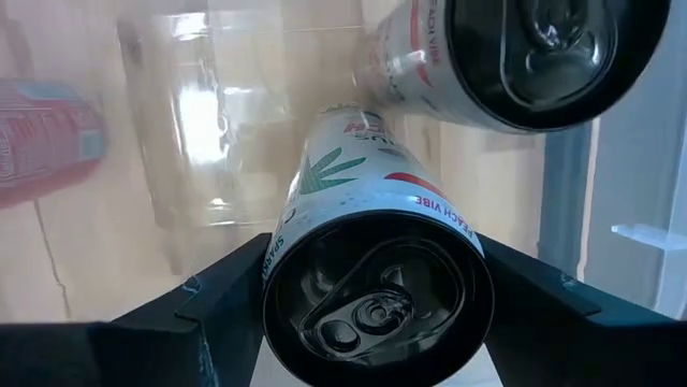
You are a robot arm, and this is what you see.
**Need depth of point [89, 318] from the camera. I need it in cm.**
25.0 cm

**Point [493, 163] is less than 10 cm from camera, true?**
no

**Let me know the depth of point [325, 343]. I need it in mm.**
80 mm

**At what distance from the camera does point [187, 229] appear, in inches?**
9.6 in

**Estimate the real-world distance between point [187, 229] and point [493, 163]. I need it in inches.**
8.9 in

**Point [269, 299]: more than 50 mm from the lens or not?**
yes

